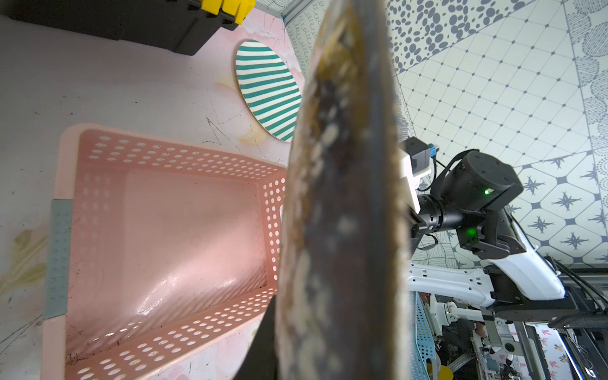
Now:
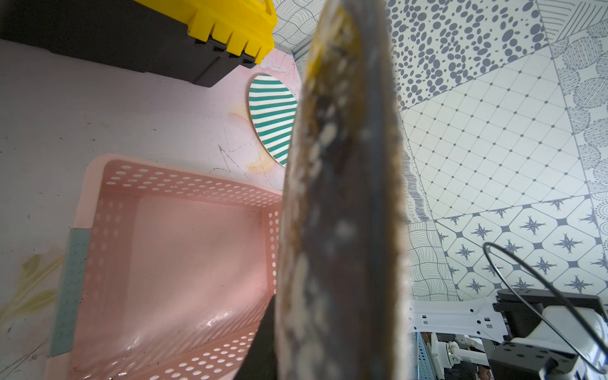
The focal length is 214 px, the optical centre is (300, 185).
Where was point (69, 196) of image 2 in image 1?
[53, 172]
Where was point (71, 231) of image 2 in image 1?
[52, 203]
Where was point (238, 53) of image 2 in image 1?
[216, 11]
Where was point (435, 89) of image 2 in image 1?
[435, 47]
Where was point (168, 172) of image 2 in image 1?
[151, 143]
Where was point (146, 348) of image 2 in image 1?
[148, 314]
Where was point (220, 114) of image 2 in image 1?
[206, 85]
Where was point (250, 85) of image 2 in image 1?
[236, 52]
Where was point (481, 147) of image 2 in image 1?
[482, 108]
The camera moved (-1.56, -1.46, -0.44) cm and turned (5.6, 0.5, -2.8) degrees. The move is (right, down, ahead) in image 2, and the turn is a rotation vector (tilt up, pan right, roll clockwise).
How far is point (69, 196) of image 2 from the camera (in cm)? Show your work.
Same point in image 1: (53, 172)
Lens distortion: small
Without the rotation = (53, 172) rotated by (-5.6, -0.5, 2.8) degrees = (50, 181)
Disparity in x = 50 - 69 = -19 px
Pixels from centre = 50 - 300 = -250 px
Depth = (focal length × move right - pixels from centre × move ahead) / disparity = (214 × (-1.56) - (-250) × (-0.44)) / (-19) = (-333.84 - 110) / (-19) = -443.84 / (-19) = 23.4 cm
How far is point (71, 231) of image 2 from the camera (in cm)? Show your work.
Same point in image 1: (52, 203)
Lens distortion: small
Without the rotation = (52, 203) rotated by (-5.6, -0.5, 2.8) degrees = (44, 212)
Disparity in x = 44 - 71 = -27 px
Pixels from centre = 44 - 300 = -256 px
Depth = (focal length × move right - pixels from centre × move ahead) / disparity = (214 × (-1.56) - (-256) × (-0.44)) / (-27) = (-333.84 - 112.64) / (-27) = -446.48 / (-27) = 16.5 cm
